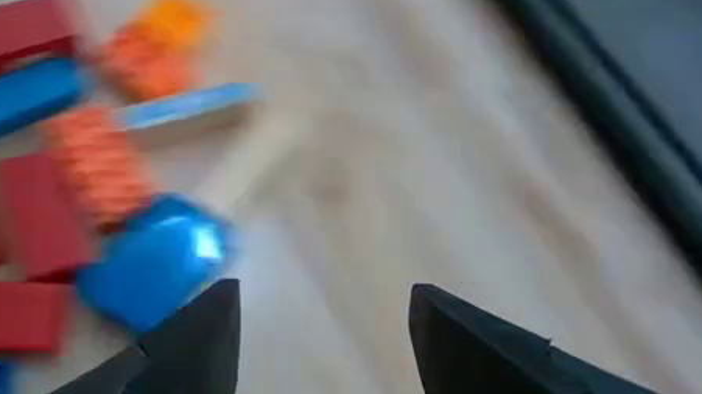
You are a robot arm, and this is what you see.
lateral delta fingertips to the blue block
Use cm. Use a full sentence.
For the fingers to line up with the blue block, the hand should shift 7.2 cm to the left.
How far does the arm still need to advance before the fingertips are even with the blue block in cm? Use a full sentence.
Depth-wise, along the approach, the blue block lies in front of the fingers by 11.7 cm.
